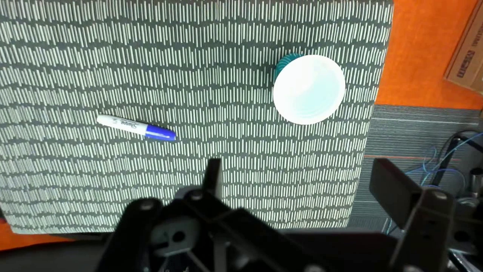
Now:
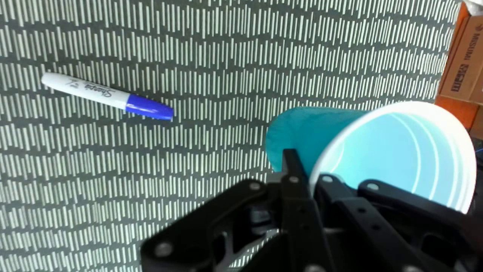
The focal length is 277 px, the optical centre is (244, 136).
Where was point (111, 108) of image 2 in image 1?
[137, 134]
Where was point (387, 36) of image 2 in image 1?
hidden
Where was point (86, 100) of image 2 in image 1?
[122, 130]
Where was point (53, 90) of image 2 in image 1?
[103, 124]
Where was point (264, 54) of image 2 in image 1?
[233, 96]
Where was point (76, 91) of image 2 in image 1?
[116, 125]
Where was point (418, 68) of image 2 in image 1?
[353, 97]
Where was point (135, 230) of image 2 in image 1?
hidden
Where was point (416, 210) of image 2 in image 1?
on the gripper
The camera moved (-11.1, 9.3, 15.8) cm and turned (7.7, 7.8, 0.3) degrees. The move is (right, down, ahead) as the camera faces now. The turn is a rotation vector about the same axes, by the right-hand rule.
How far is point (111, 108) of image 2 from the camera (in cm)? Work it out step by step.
In image 1: (137, 134)
Lens distortion: small
With the camera's turn undone = (137, 134) rotated by (-7.7, -7.8, -0.3) degrees = (90, 173)
Shift in y = 173 - 108 = 65 px
Pixels from centre = 173 - 136 = 37 px
Depth = (focal length * move down - pixels from centre * move ahead) / shift = (277 * 9.3 - 37 * 15.8) / 65 = (2576.1 - 584.6) / 65 = 1991.5 / 65 = 30.6 cm
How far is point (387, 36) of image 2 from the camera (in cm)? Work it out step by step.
In image 1: hidden, so can't triangulate
Depth by eye ≈ 35.9 cm
